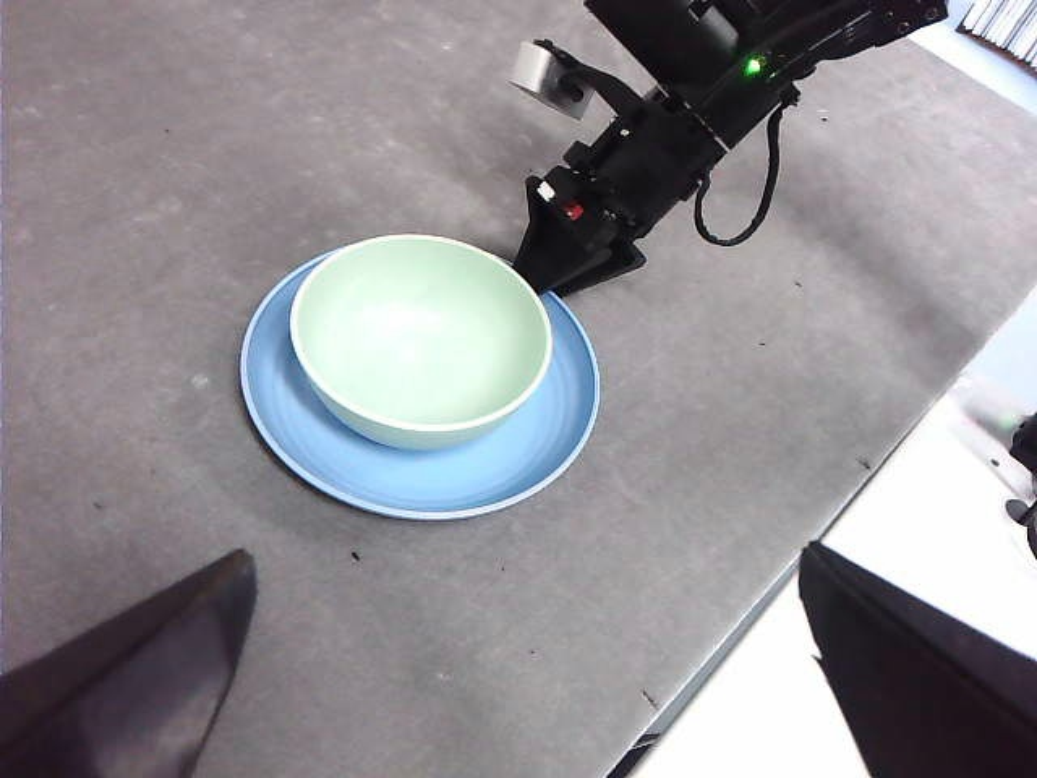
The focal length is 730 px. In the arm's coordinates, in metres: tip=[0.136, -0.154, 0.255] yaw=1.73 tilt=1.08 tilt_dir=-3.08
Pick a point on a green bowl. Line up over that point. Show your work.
Green bowl: pixel (422, 333)
Where the gripper would land: below the image
Error right in the image ≈ -0.030 m
Error up in the image ≈ 0.261 m
Image right, in the arm's axes = (cos(yaw), sin(yaw)) = (cos(1.73), sin(1.73)) = (-0.159, 0.987)
Image up, in the arm's axes = (-sin(yaw), cos(yaw)) = (-0.987, -0.159)
Move = error right × image right + error up × image up = -0.030 × (-0.159, 0.987) + 0.261 × (-0.987, -0.159) = (-0.253, -0.071) m
Target = tip + move = (0.136, -0.154) + (-0.253, -0.071) = (-0.117, -0.225) m
Distance to move = √((-0.253)² + (-0.071)²) = 0.263 m
Lined up before the move (within 0.02 m)? 0.263 ≥ 0.02, so no
